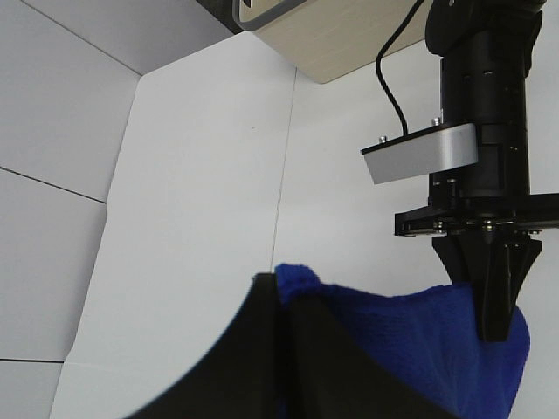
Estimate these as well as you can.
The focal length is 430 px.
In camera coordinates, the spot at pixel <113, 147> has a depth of one hundred nineteen centimetres.
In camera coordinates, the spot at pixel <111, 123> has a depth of one hundred nineteen centimetres.
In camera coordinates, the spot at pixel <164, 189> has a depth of one hundred one centimetres.
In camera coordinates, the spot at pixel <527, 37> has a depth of thirty-two centimetres.
